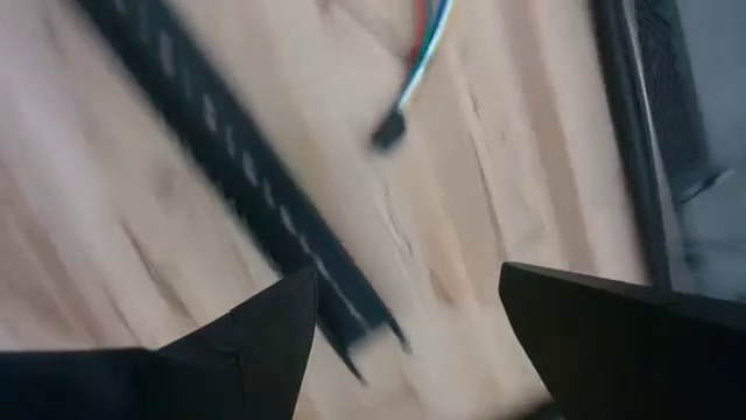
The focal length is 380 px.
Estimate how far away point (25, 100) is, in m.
0.261
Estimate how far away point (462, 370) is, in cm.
36.7
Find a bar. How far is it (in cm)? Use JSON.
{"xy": [233, 175], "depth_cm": 29.7}
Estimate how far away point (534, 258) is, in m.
0.362
